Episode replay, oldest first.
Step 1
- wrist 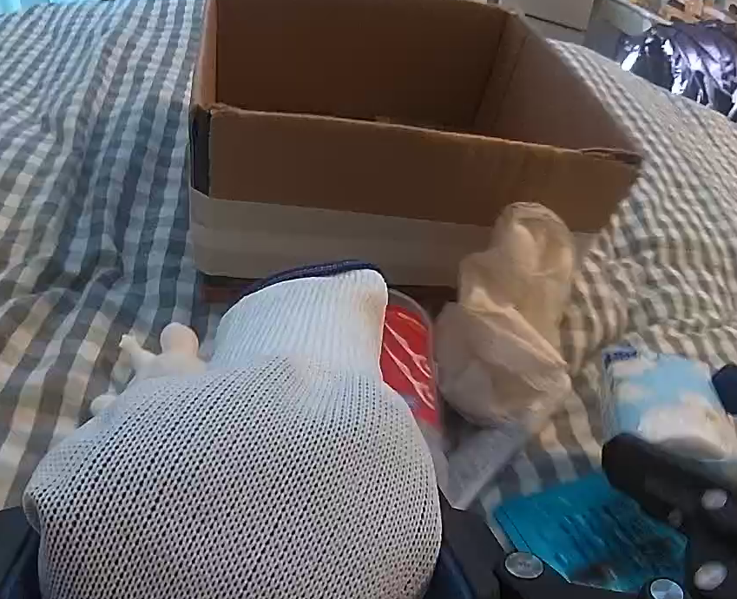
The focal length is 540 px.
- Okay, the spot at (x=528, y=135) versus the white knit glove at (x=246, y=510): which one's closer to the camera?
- the white knit glove at (x=246, y=510)
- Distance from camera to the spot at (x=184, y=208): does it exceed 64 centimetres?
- no
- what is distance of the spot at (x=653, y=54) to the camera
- 118.1 centimetres
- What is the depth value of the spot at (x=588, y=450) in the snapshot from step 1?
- 22.3 centimetres
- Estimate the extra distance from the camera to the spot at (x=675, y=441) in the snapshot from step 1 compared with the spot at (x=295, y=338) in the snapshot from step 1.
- 2.7 centimetres
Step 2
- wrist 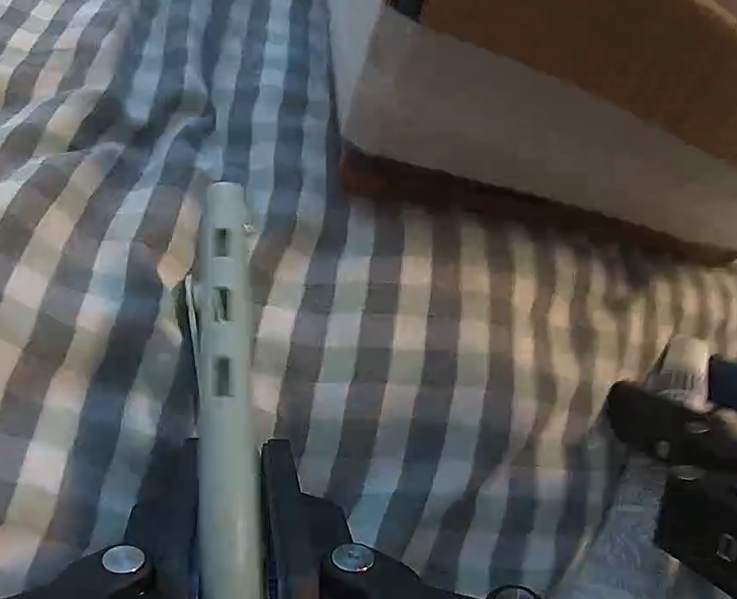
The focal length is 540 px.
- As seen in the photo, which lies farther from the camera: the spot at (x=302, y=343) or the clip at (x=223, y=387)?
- the spot at (x=302, y=343)
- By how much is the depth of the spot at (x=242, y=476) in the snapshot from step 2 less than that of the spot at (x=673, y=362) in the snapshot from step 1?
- 9.5 centimetres
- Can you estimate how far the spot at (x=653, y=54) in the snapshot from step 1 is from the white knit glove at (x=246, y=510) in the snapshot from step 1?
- 153.4 centimetres
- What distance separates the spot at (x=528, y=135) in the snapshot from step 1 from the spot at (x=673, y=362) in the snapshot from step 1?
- 20.8 centimetres
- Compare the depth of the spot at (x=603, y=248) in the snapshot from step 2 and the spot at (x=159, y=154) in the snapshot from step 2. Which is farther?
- the spot at (x=603, y=248) in the snapshot from step 2
